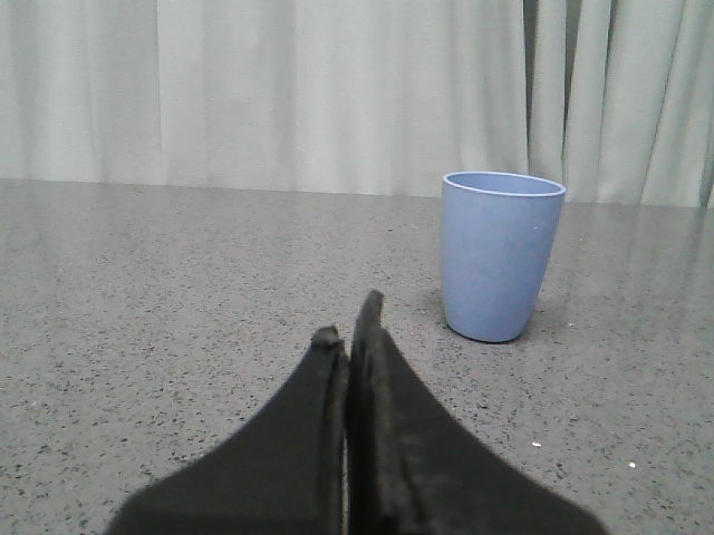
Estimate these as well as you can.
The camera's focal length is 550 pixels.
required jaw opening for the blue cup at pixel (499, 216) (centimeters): 6.7
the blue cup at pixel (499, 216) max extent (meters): 0.122
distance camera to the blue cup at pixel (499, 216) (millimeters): 332
